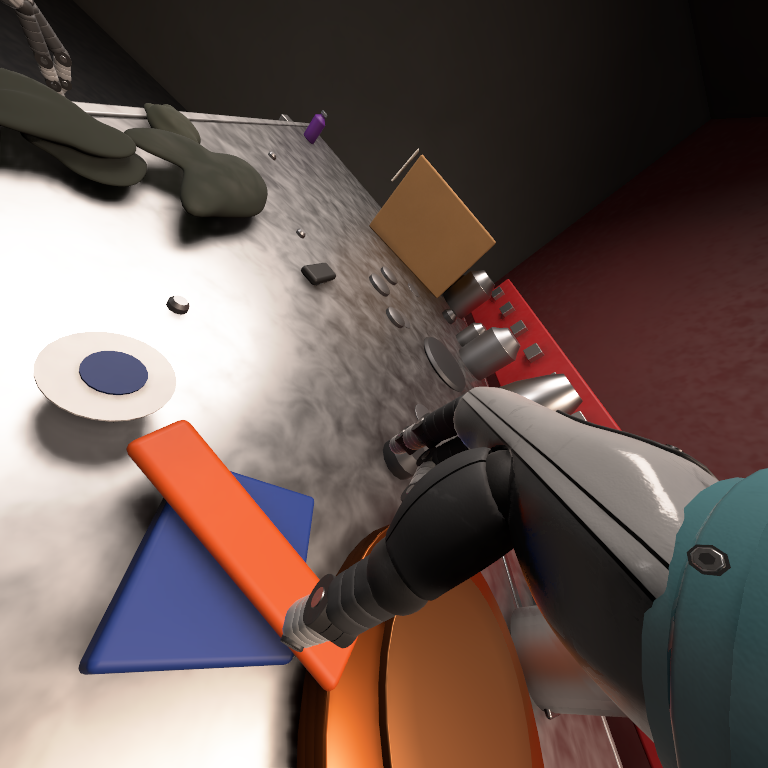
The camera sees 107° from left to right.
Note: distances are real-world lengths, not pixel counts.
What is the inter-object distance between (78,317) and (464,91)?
3.121 metres

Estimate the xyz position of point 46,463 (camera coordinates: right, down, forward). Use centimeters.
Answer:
(-25.8, 6.1, 21.8)

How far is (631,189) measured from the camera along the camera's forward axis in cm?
249.1

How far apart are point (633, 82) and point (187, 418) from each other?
12.044 feet

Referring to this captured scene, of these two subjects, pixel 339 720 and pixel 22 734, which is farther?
pixel 339 720

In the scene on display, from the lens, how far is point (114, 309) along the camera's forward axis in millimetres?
312

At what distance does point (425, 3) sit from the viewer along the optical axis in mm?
1969

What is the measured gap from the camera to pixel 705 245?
174.9cm

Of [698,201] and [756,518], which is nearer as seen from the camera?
[756,518]

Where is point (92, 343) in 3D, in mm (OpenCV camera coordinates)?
(-252, -35, 246)

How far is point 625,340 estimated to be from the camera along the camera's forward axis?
5.824 feet

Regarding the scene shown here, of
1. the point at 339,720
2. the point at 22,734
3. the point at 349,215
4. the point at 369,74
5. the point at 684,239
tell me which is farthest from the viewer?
the point at 369,74

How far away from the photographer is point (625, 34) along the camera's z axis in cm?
202.3

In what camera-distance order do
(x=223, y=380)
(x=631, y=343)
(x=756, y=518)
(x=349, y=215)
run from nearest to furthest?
(x=756, y=518)
(x=223, y=380)
(x=349, y=215)
(x=631, y=343)

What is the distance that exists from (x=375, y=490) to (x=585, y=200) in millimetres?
3501

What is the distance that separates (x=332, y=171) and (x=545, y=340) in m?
1.314

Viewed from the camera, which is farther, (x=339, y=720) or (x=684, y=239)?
(x=684, y=239)

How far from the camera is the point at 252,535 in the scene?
245 mm

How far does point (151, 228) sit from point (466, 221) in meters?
1.137

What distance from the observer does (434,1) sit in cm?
196.2

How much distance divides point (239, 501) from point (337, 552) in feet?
0.533

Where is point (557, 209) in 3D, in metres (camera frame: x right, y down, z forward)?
(1.673, -1.683, 2.741)

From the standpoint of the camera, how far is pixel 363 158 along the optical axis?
8.344 ft
